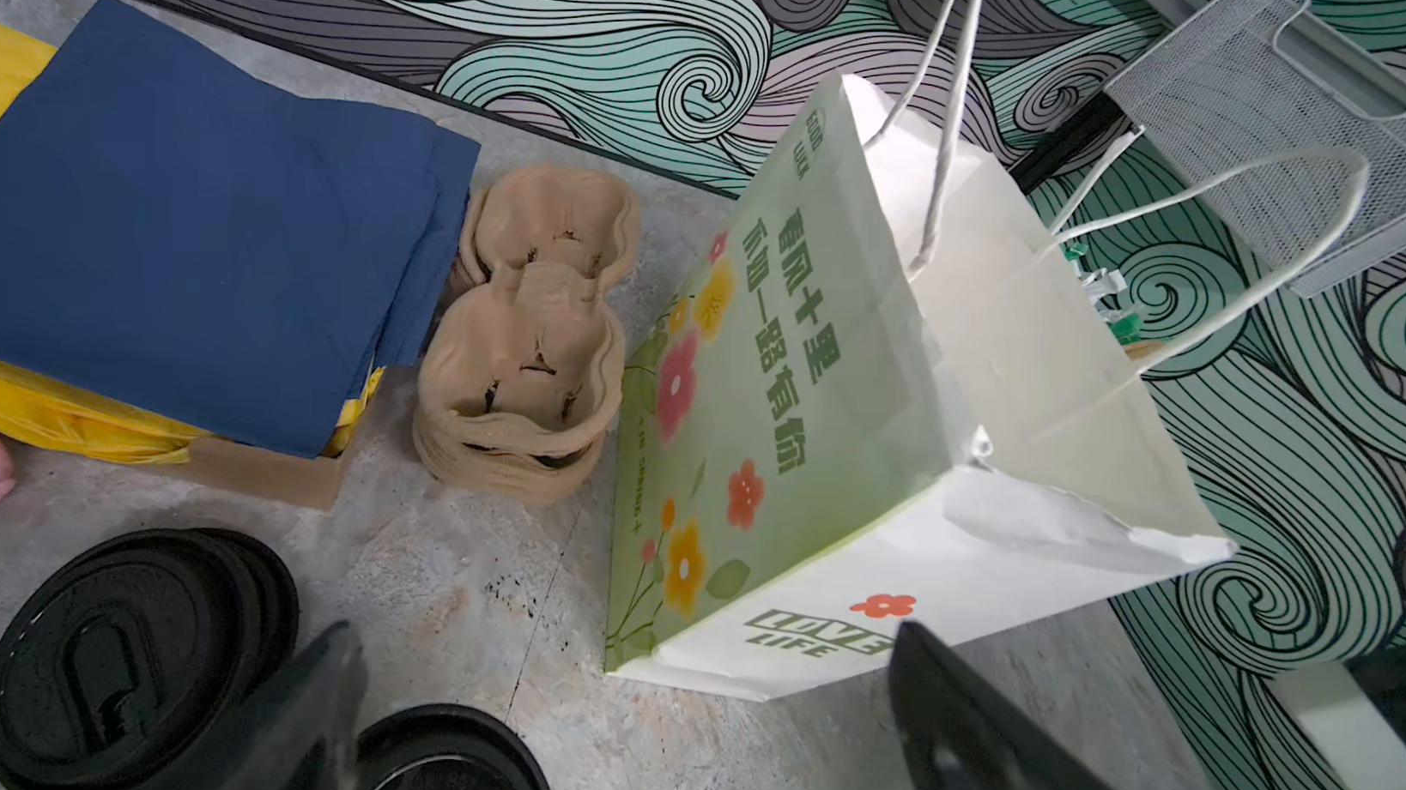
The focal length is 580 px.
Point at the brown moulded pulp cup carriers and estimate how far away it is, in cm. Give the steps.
Position in the image: (529, 336)
Endpoints: (507, 495), (544, 166)
Apparent size = sqrt((544 - 507)^2 + (495 - 166)^2) = 331 px
True size ≈ 21.7 cm
Depth = focal length * true size / apparent size = 580 * 21.7 / 331 = 38.0 cm
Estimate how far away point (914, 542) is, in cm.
19.3
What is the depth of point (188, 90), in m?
0.348
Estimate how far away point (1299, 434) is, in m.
0.554
